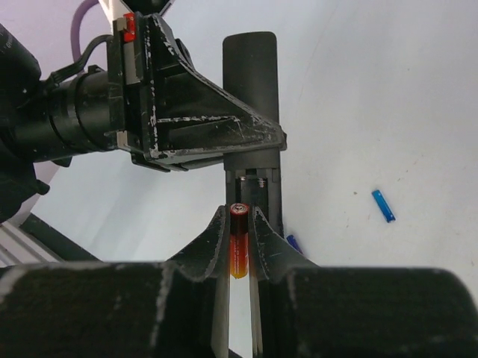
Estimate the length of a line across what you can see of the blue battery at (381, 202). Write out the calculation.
True size ≈ 4.2 cm
Endpoints: (375, 190), (391, 220)
Apparent size = sqrt((391 - 375)^2 + (220 - 190)^2) = 34 px
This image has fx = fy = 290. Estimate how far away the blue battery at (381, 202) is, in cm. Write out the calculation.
Depth = focal length * true size / apparent size = 290 * 4.2 / 34 = 35.8 cm
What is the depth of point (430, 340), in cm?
2.9
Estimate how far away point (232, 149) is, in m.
0.186
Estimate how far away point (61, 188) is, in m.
0.596
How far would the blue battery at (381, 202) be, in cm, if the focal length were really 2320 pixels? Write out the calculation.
Depth = focal length * true size / apparent size = 2320 * 4.2 / 34 = 286.6 cm
